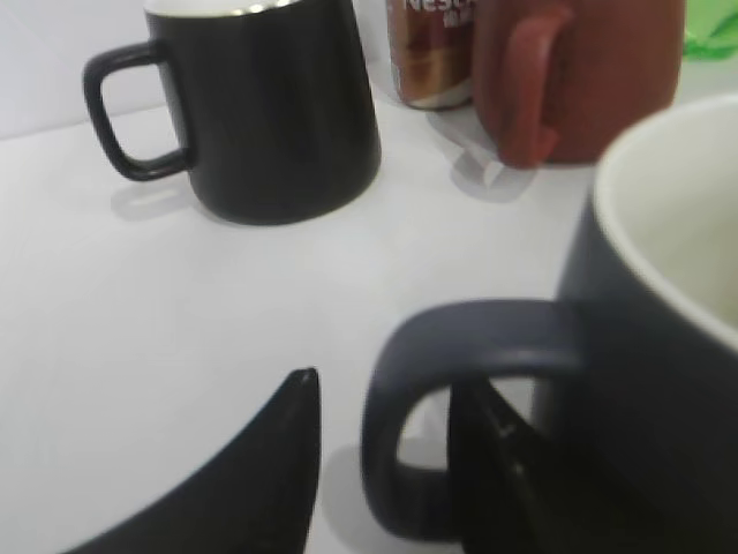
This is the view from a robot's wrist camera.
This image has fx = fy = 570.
[request] Is the cup at <268, 91> positioned to the left or right of the gripper in this frame?
[reply] left
[request] How much does the wrist need to advance for the fingertips to be even with the cup at <268, 91>? [millimeters]
[reply] 118
[request] Looking at the wrist feed, should the fingers be moved up or down to point at the cup at <268, 91>?
[reply] up
